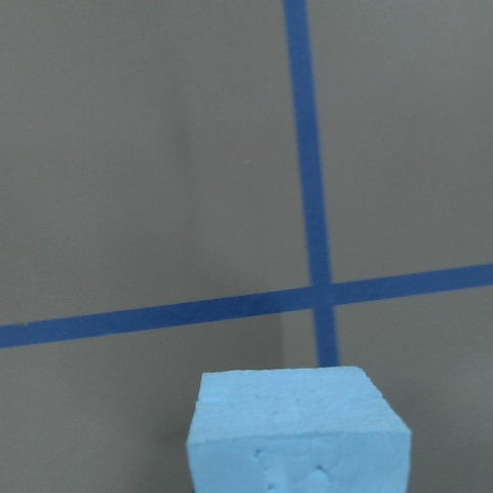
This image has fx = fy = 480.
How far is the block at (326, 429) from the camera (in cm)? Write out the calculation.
Actual size ≈ 5.3 cm
Opposite edges: (190, 429), (409, 429)
Size in the image = 409 − 190 = 219 px
Distance from the camera = focal length × actual size ÷ size in the image = 480 × 5.3 ÷ 219 = 11.6 cm
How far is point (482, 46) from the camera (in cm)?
21.6
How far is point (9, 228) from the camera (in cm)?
20.7
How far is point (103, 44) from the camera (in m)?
0.206
